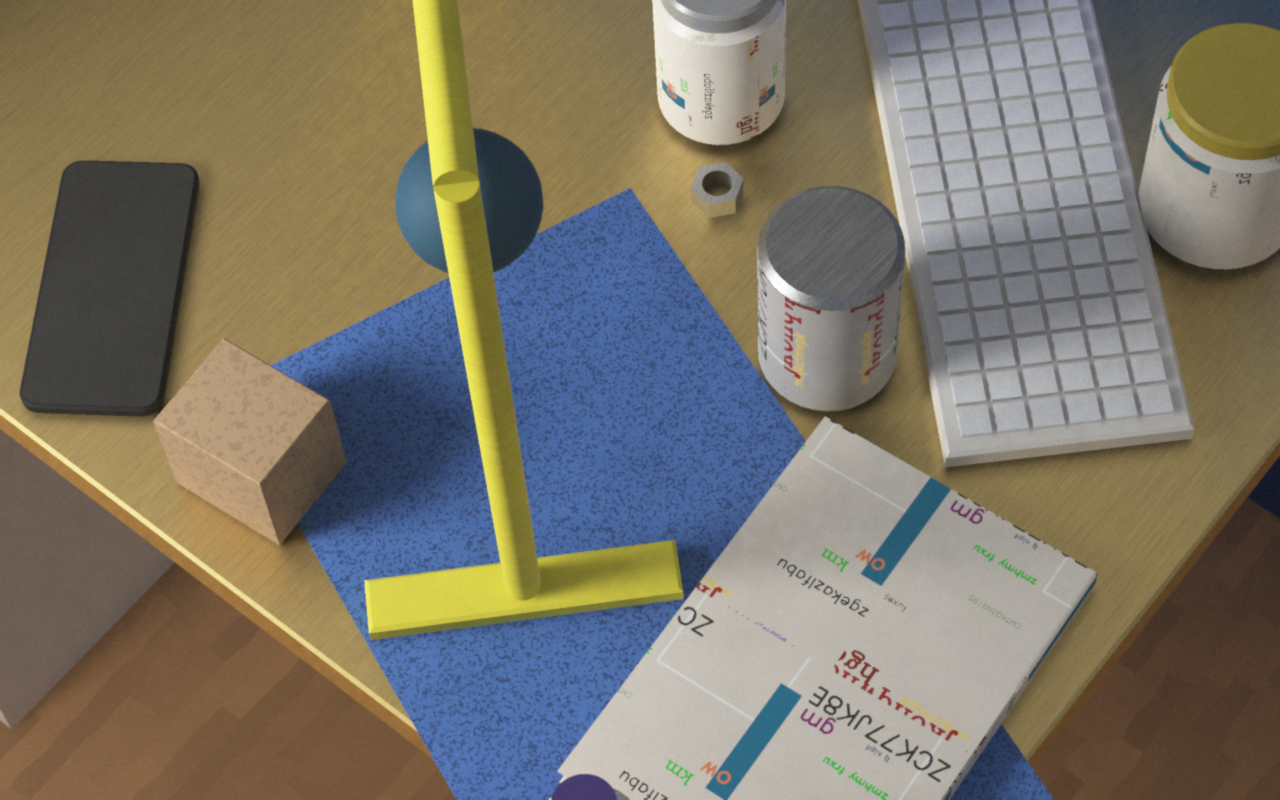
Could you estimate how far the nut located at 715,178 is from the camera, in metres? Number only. 1.57
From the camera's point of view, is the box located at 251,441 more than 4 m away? no
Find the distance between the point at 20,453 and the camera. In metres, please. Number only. 2.00
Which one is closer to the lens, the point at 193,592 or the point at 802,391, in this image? point at 802,391
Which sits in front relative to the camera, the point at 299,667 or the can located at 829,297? can located at 829,297
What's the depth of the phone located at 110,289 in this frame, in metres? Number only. 1.55
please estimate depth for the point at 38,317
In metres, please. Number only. 1.54
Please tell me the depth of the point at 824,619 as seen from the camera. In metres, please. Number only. 1.43
